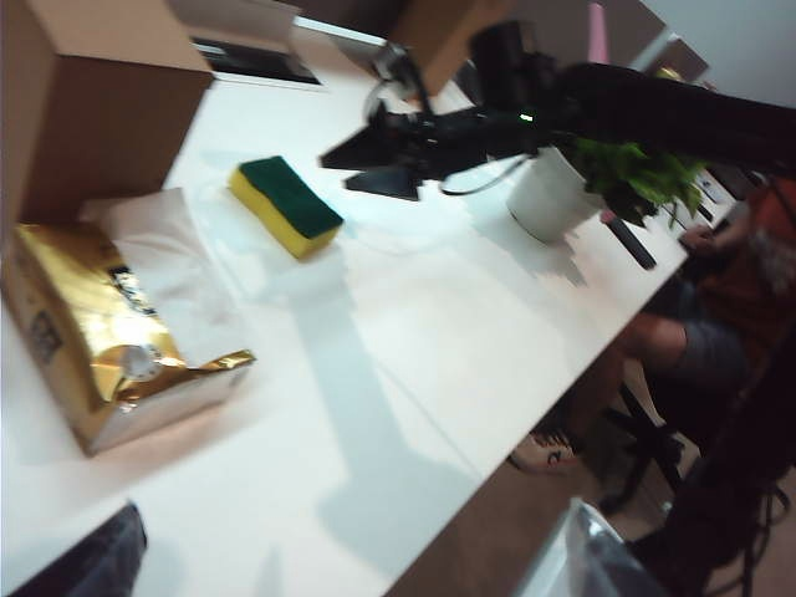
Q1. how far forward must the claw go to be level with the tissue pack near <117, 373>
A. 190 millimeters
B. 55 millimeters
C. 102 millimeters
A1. A.

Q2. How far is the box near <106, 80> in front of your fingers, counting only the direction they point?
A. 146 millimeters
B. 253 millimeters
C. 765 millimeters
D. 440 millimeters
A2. B.

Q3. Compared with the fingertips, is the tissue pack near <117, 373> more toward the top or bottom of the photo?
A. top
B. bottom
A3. A.

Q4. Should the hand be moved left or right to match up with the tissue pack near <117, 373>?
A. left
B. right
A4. A.

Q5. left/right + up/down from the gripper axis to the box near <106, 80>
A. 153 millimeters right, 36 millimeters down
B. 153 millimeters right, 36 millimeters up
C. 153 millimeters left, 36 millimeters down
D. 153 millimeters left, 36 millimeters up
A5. D.

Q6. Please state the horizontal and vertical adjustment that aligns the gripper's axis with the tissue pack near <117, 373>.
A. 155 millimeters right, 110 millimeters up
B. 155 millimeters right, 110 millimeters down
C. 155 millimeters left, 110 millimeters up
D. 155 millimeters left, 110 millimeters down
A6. D.

